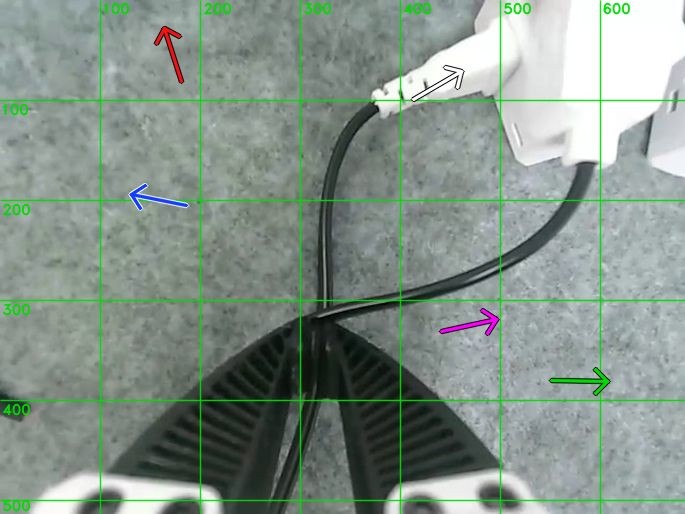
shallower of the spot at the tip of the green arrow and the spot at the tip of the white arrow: spot at the tip of the white arrow
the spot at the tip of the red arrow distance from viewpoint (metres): 0.135
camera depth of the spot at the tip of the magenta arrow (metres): 0.146
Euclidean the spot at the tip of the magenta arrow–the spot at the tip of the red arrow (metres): 0.127
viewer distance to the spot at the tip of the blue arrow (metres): 0.131
